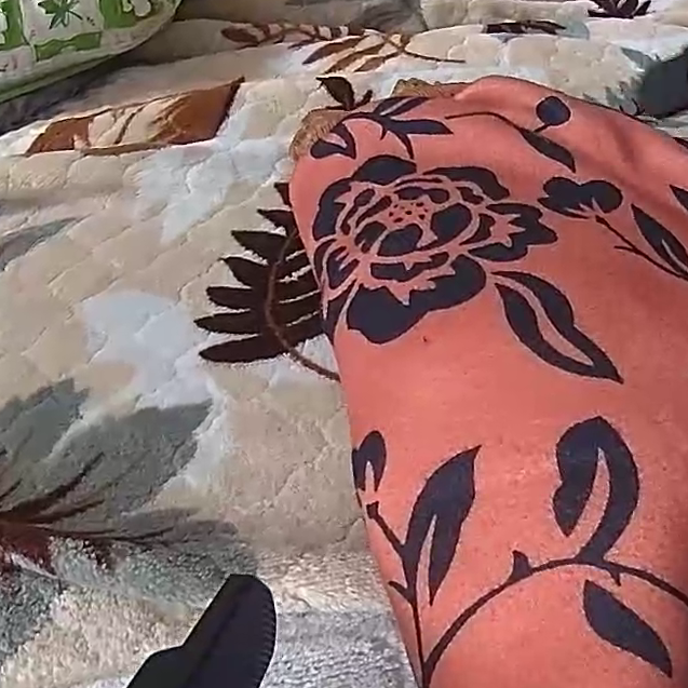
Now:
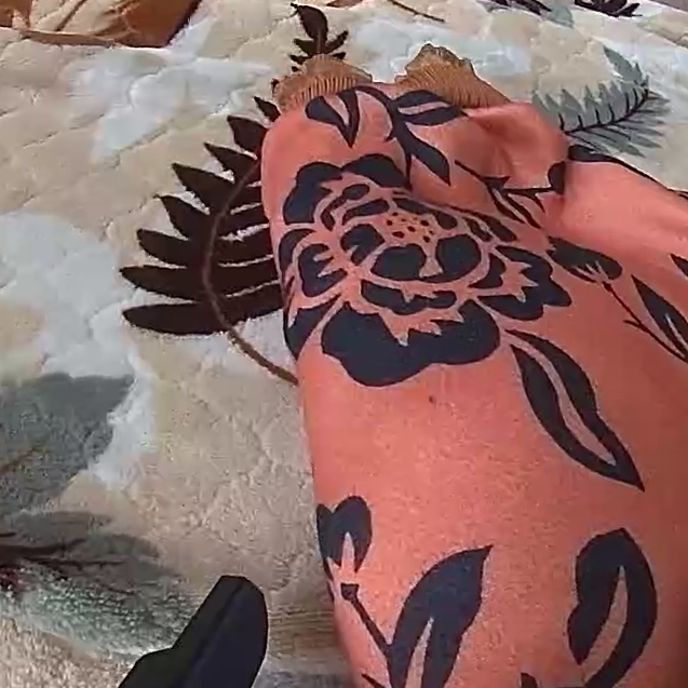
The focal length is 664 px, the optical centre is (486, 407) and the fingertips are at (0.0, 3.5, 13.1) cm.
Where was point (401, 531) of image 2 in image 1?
[408, 450]
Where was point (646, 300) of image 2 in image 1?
[643, 228]
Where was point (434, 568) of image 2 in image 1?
[435, 473]
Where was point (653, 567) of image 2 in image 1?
[633, 447]
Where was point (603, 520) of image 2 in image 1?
[580, 411]
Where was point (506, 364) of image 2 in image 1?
[490, 299]
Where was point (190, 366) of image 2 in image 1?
[260, 385]
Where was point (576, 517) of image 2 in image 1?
[555, 412]
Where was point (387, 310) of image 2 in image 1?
[392, 281]
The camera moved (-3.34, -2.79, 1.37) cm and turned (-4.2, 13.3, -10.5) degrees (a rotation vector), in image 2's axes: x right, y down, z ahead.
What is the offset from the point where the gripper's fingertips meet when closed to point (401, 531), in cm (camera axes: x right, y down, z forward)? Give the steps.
Match in image 1: (408, 450)
Lens distortion: small
Without the rotation = (408, 450) rotated by (4.2, -13.3, 10.5) degrees = (243, 372)
Disparity in y = 372 - 531 = -159 px
Pixels from centre = 372 - 407 = -35 px
Depth = (focal length × move down - pixels from centre × move ahead) / disparity = (664 × (-2.79) - (-35) × 1.37) / (-159) = (-1852.56 - (-47.95)) / (-159) = -1804.61 / (-159) = 11.3 cm
Right of the camera = (x - centre x) × depth / focal length = (401 - 486) × 11.3 / 664 = -1.4 cm
Down from the camera = (y - centre y) × depth / focal length = (531 - 407) × 11.3 / 664 = 2.1 cm
Offset = (right, down, depth) - fingertips = (-1.4, 2.1, 11.3) - (0.0, 3.5, 13.1) = (-1.4, -1.4, -1.8) cm
Would the fingertips close on that exact spot? maybe
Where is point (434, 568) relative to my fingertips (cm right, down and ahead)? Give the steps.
Match in image 1: (435, 473)
Lens distortion: small
Without the rotation = (435, 473) rotated by (4.2, -13.3, 10.5) degrees = (268, 401)
Disparity in y = 401 - 568 = -167 px
Pixels from centre = 401 - 407 = -6 px
Depth = (focal length × move down - pixels from centre × move ahead) / disparity = (664 × (-2.79) - (-6) × 1.37) / (-167) = (-1852.56 - (-8.22)) / (-167) = -1844.34 / (-167) = 11.0 cm
Right of the camera = (x - centre x) × depth / focal length = (434 - 486) × 11.0 / 664 = -0.9 cm
Down from the camera = (y - centre y) × depth / focal length = (568 - 407) × 11.0 / 664 = 2.7 cm
Offset = (right, down, depth) - fingertips = (-0.9, 2.7, 11.0) - (0.0, 3.5, 13.1) = (-0.9, -0.8, -2.1) cm
Would the fingertips close on that exact spot? maybe
